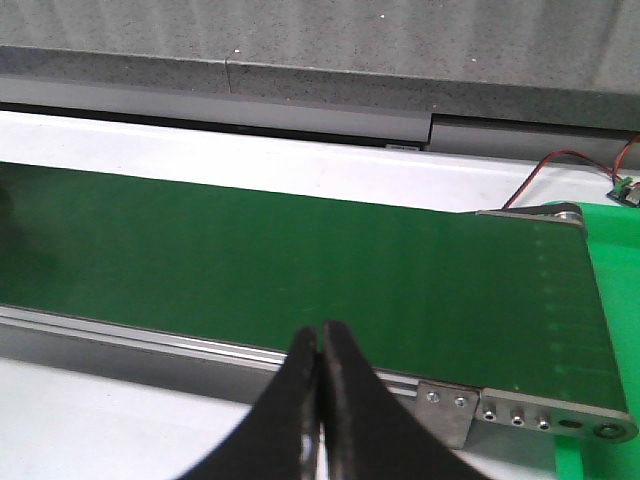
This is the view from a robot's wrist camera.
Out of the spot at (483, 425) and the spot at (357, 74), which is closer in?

the spot at (483, 425)

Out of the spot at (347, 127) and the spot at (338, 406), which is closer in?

the spot at (338, 406)

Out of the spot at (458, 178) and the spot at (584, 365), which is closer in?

the spot at (584, 365)

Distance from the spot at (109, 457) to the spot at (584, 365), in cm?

about 30.0cm

